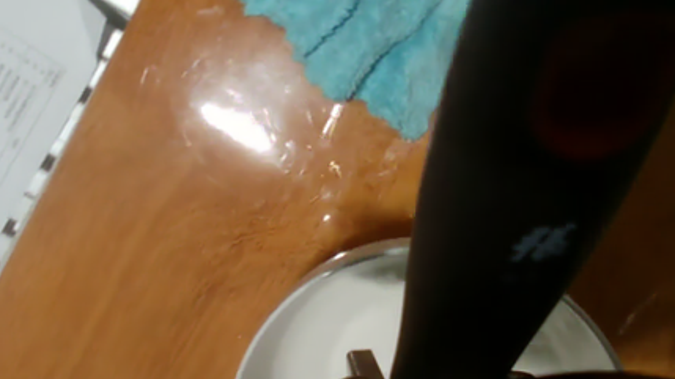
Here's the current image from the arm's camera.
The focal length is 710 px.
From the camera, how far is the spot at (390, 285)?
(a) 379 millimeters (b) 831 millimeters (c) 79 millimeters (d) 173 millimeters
(a) 379 millimeters
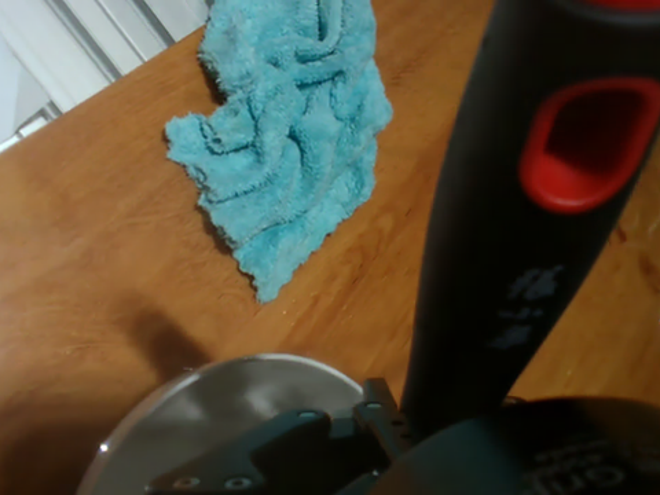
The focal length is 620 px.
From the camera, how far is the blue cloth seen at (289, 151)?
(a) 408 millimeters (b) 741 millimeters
(a) 408 millimeters
